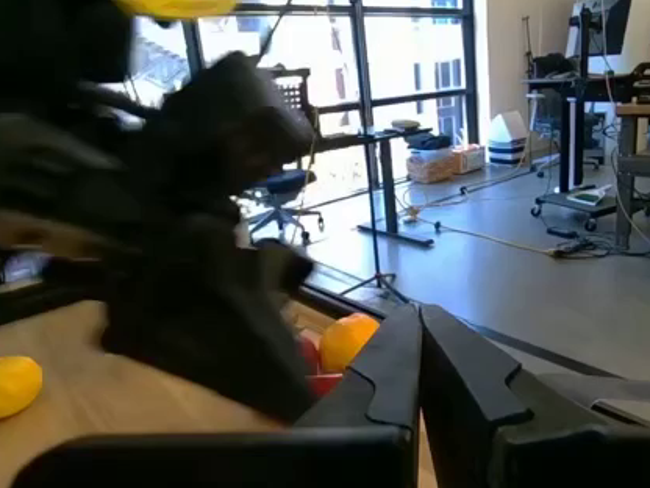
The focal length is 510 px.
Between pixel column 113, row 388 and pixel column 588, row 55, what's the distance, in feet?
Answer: 12.9 feet.
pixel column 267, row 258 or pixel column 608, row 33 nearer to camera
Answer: Pixel column 267, row 258.
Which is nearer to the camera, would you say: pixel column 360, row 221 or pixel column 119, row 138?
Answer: Pixel column 119, row 138.
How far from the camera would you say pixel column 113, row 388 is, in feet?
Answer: 1.6 feet.
